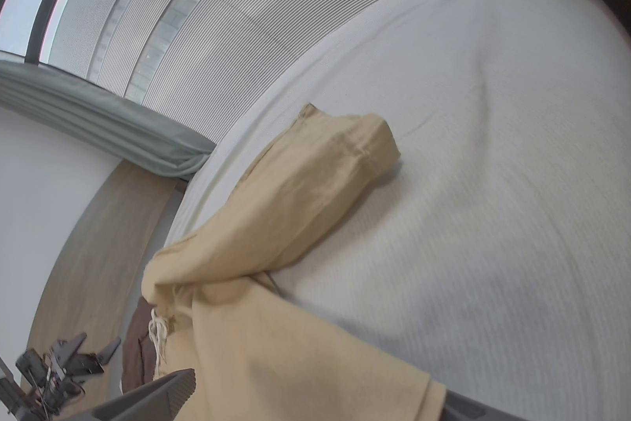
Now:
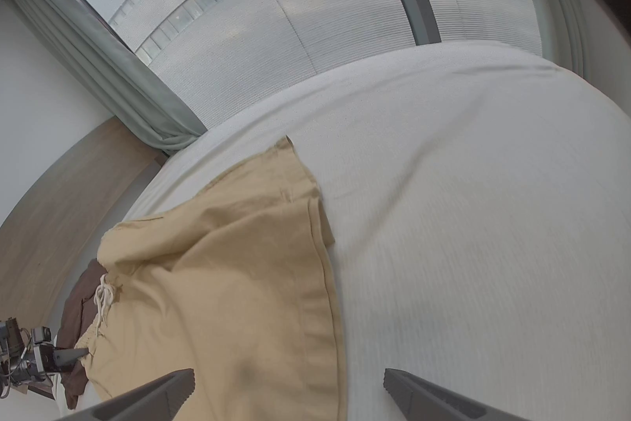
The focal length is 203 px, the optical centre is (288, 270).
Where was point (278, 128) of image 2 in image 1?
[295, 103]
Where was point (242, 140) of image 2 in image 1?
[257, 132]
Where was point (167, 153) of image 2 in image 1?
[185, 179]
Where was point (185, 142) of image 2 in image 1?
[199, 162]
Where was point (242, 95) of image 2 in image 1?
[239, 100]
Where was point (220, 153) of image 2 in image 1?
[239, 153]
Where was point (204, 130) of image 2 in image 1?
[214, 144]
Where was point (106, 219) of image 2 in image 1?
[145, 256]
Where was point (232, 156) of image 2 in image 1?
[254, 149]
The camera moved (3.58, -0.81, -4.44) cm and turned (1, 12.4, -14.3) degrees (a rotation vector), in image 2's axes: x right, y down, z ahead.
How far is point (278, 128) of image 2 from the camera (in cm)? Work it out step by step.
Match in image 1: (295, 103)
Lens distortion: too large to triangulate
Depth ≈ 36.2 cm
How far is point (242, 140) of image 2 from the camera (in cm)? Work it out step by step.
Match in image 1: (257, 132)
Lens distortion: too large to triangulate
Depth ≈ 44.1 cm
